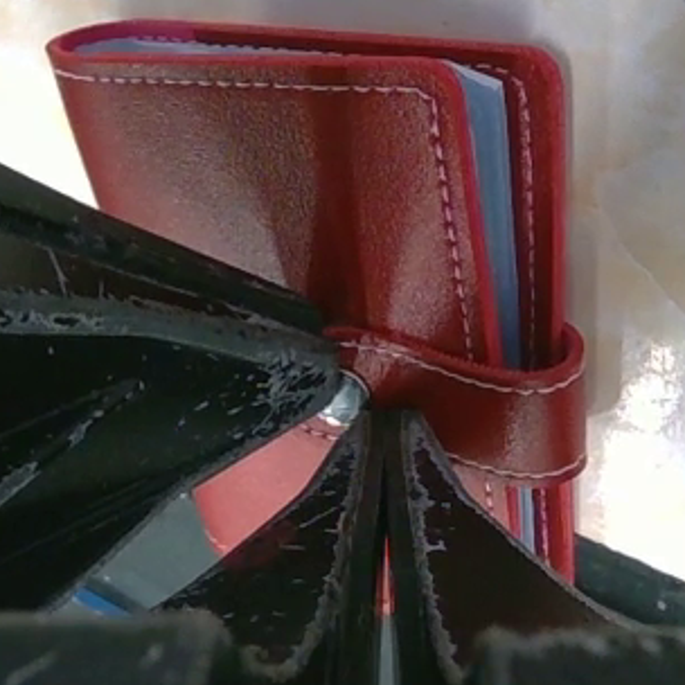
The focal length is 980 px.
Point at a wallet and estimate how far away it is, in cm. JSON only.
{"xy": [343, 161], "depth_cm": 12.5}
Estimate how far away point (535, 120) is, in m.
0.123
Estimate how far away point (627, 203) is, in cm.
13.0
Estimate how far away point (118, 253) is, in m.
0.109
